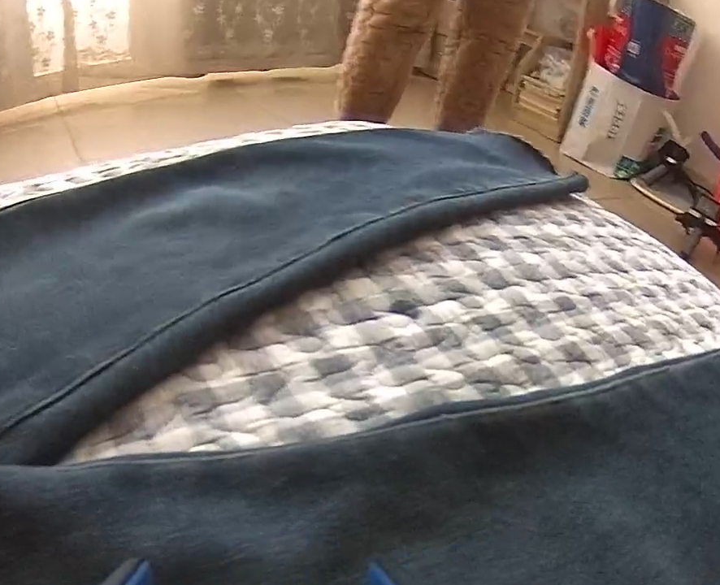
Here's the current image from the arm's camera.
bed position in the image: (430, 342)
